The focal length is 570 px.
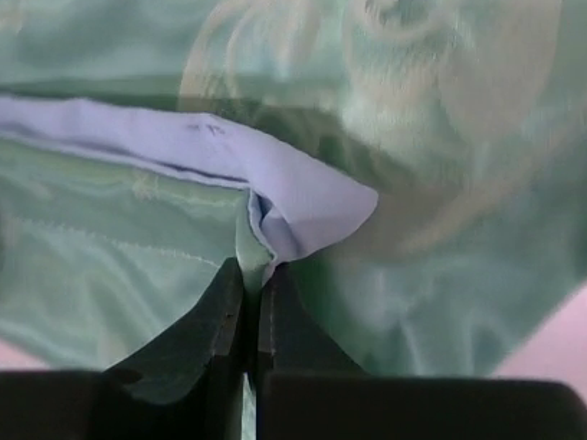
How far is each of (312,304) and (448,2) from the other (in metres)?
0.087

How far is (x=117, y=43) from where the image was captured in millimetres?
144

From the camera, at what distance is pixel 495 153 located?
133 millimetres

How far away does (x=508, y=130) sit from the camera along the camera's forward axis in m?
0.130

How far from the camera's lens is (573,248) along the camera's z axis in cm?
13.9

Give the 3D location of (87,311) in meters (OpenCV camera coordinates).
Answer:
(-0.068, 0.030, 0.184)

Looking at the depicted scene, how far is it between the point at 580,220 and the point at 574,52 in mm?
40

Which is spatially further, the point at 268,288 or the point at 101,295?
the point at 101,295

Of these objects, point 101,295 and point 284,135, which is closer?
point 284,135

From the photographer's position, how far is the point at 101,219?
0.167 m

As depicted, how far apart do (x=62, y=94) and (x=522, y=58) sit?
0.392 ft

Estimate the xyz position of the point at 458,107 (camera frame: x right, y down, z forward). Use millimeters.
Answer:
(38, -26, 131)

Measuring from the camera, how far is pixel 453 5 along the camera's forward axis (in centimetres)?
12.1

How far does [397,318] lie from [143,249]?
77 millimetres

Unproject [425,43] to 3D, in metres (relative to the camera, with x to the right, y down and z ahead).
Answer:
(0.030, -0.040, 0.126)

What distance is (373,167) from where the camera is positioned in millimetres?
141

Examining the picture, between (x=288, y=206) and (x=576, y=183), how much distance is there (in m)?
0.067

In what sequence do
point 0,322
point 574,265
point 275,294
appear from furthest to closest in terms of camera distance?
point 0,322
point 574,265
point 275,294

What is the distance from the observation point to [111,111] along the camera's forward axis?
0.492 ft

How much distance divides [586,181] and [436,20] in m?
0.051

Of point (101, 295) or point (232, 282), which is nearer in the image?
point (232, 282)

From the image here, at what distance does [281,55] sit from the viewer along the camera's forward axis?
0.135 meters

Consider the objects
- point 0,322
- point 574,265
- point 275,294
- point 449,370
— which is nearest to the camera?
point 275,294
